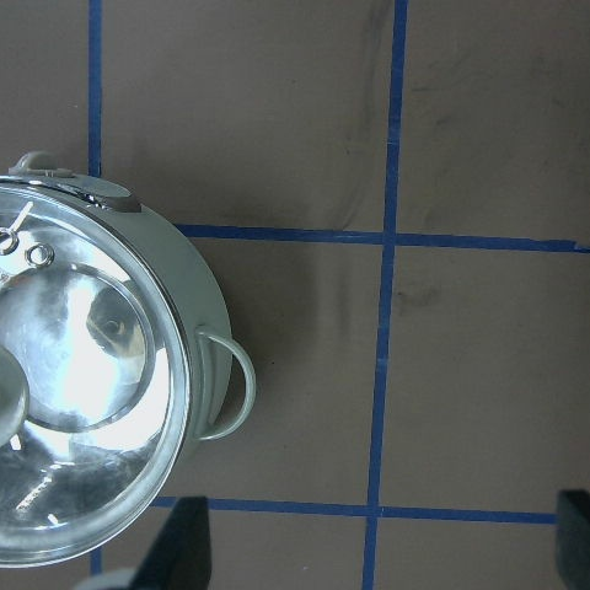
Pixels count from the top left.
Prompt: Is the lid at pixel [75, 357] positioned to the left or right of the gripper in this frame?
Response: Left.

